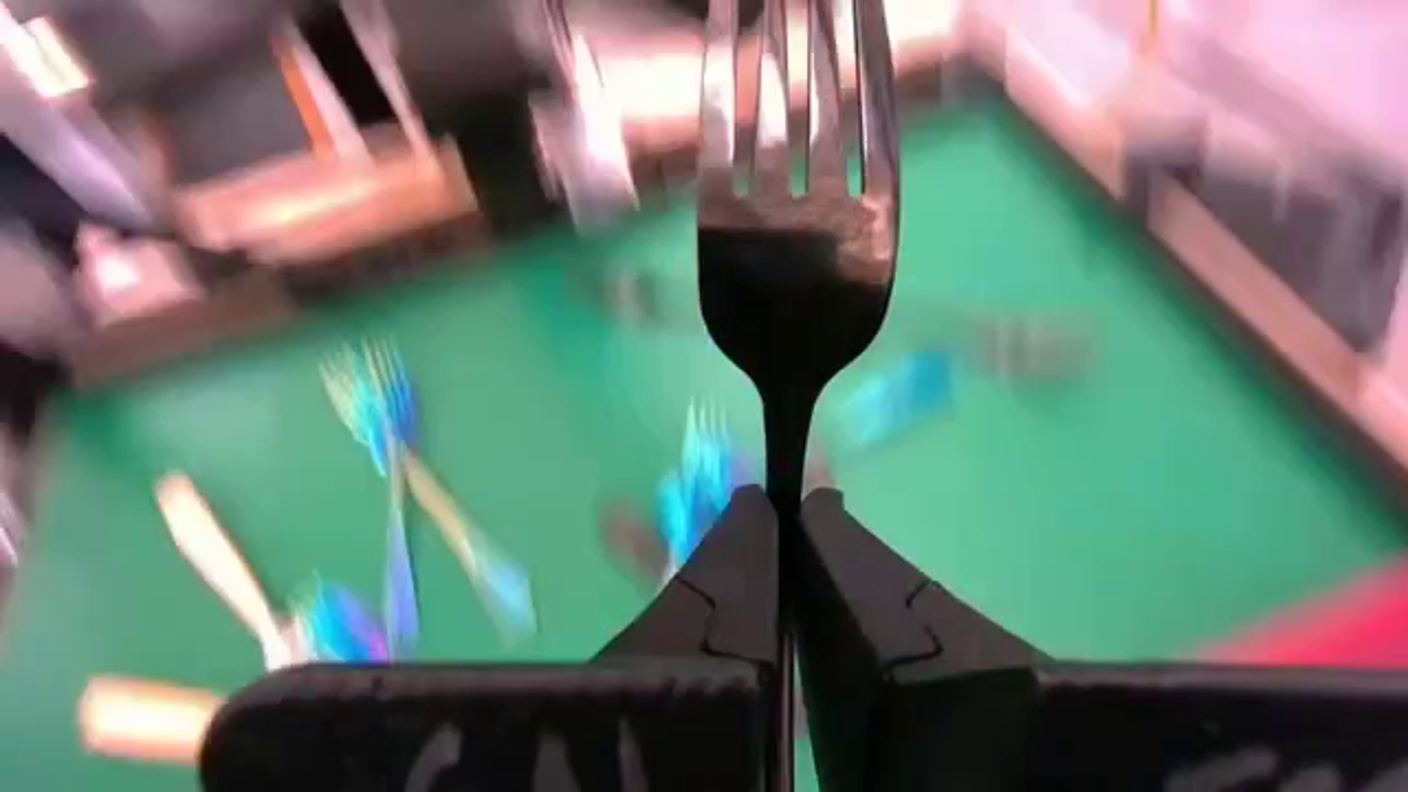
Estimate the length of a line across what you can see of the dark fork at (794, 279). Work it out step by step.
Real size ~ 2.5 cm
Opposite edges: (700, 279), (892, 279)
Size in pixels = 892 - 700 = 192 px
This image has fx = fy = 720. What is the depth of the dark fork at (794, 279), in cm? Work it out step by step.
Distance from the camera = focal length * real size / size in pixels = 720 * 2.5 / 192 = 9.4 cm
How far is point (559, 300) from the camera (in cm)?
50.4
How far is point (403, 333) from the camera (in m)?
0.504
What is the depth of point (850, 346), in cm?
9.6
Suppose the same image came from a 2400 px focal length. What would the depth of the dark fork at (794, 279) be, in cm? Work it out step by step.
Distance from the camera = focal length * real size / size in pixels = 2400 * 2.5 / 192 = 31.2 cm
